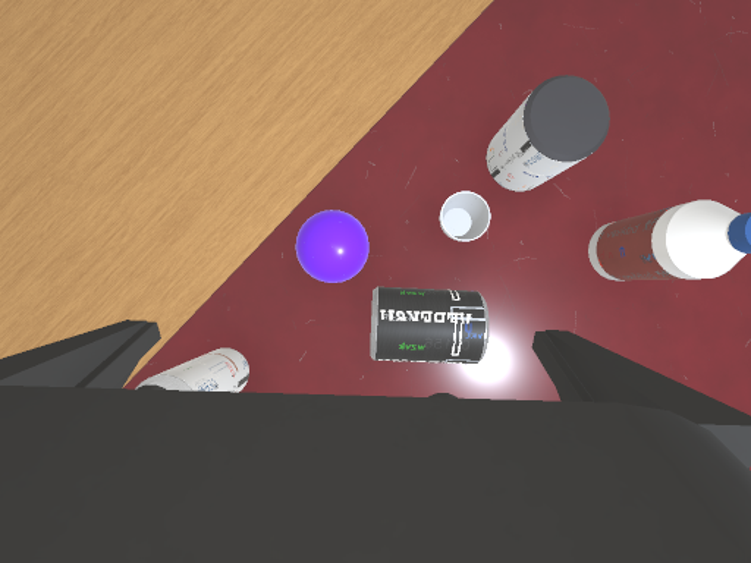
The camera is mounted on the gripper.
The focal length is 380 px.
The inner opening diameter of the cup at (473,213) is 5 cm.
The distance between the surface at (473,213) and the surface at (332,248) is 17 cm.
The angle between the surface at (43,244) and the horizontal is 0 degrees.
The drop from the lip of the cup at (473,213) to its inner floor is 4 cm.
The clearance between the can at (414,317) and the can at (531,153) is 12 cm.
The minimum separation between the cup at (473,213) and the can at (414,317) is 5 cm.
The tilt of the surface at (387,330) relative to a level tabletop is 5 degrees.
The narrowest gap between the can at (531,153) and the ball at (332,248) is 16 cm.
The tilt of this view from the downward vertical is 1 degree.
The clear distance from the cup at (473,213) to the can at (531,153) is 4 cm.
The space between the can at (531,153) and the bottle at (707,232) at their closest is 8 cm.
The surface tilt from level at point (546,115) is 0 degrees.
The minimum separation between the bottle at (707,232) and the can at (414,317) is 14 cm.
